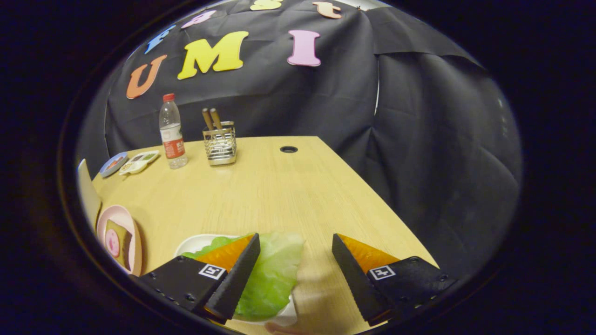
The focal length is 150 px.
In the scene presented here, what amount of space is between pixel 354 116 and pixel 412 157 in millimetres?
401

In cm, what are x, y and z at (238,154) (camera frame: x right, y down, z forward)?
(-19.7, -5.6, 43.3)

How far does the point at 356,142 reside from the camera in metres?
0.820

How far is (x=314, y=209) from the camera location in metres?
0.235

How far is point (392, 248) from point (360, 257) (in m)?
0.110

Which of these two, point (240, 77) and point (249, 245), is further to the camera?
point (240, 77)

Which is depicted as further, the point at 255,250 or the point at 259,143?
the point at 259,143

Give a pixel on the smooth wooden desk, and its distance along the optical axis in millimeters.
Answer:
[260, 190], 274 millimeters

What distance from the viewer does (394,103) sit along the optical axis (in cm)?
54.8

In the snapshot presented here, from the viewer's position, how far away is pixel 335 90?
0.653m

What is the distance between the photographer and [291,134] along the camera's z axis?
2.441 ft

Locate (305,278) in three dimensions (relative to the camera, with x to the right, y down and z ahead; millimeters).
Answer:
(3, 133, 120)

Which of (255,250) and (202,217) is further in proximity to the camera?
(202,217)

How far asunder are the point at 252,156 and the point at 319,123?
45.6 cm

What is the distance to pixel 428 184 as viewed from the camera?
442 millimetres

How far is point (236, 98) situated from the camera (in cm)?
56.6

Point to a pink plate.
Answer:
(134, 241)

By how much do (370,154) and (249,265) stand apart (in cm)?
83.3

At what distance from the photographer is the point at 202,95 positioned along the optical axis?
497 millimetres
